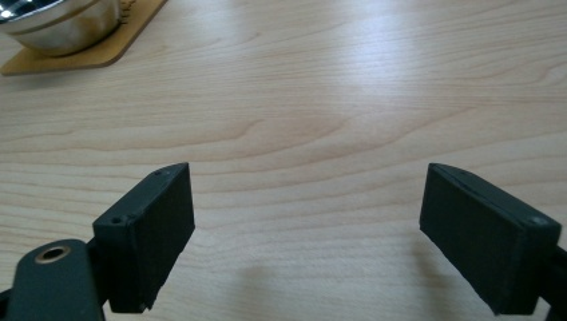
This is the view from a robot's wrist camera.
What depth would a depth sensor at the camera report for the spot at pixel (88, 22)? Use a full sentence.
Seen from the camera, the spot at pixel (88, 22) lies at a depth of 248 mm.
What's the length of the vector from the spot at pixel (504, 147) to the spot at pixel (337, 51)? Use a full sentence.
As the crow flies, the spot at pixel (504, 147) to the spot at pixel (337, 51) is 111 mm.
Where in the image can you see the bowl?
(60, 23)
